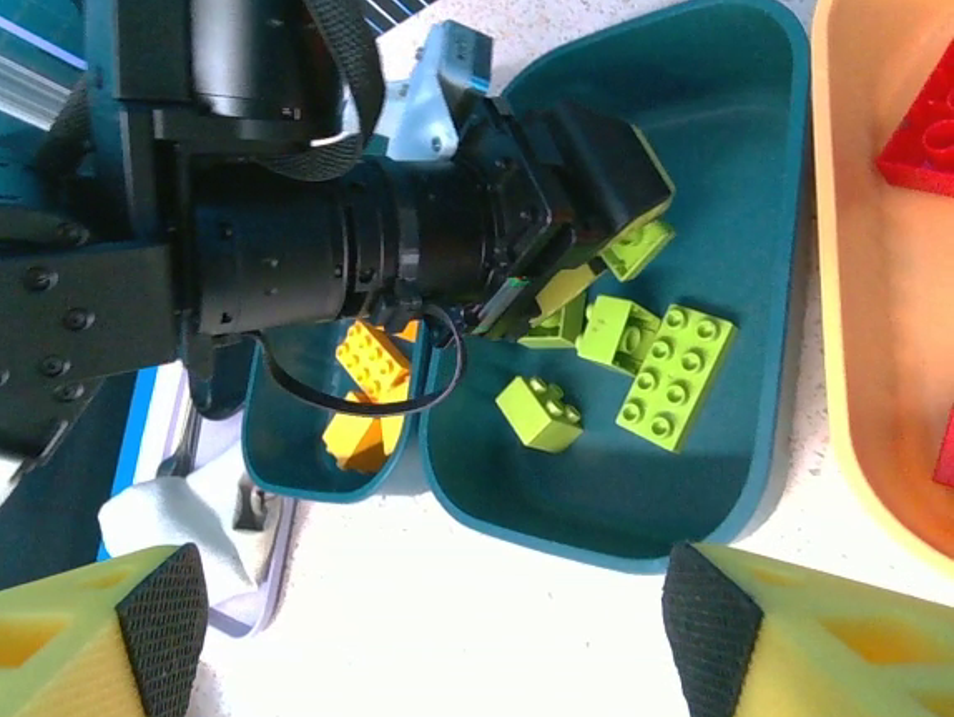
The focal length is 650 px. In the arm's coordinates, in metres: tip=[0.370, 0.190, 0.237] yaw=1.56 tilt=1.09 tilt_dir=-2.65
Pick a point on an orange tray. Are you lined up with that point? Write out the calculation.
Orange tray: at (871, 346)
Where the gripper would land if lowered straight down: (835, 607)
Gap right in the image ≈ 0.040 m
Gap up in the image ≈ 0.083 m
Image right, in the arm's axes = (cos(yaw), sin(yaw)) = (cos(1.56), sin(1.56)) = (0.011, 1.000)
Image up, in the arm's axes = (-sin(yaw), cos(yaw)) = (-1.000, 0.011)
Move = gap right × image right + gap up × image up = 0.040 × (0.011, 1.000) + 0.083 × (-1.000, 0.011) = (-0.083, 0.041) m
New position = tip + move = (0.370, 0.190) + (-0.083, 0.041) = (0.287, 0.231) m
Length of the move = √((-0.083)² + 0.041²) = 0.093 m
Lined up (within 0.02 m)? 0.093 ≥ 0.02, so no
